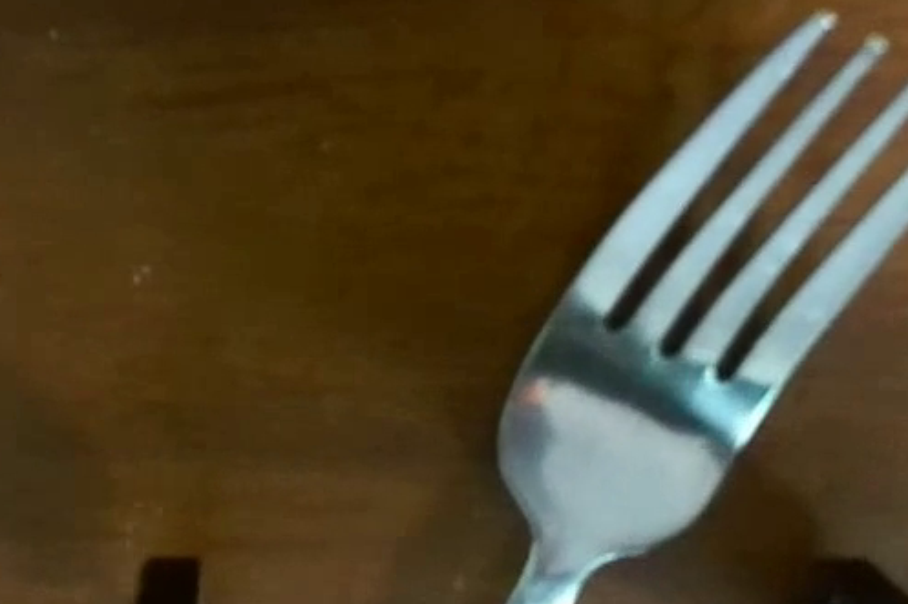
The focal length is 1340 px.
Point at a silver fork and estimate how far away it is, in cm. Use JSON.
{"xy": [636, 406], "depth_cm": 16.1}
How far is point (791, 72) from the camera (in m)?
0.149
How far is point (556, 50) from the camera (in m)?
0.150
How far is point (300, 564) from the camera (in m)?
0.173
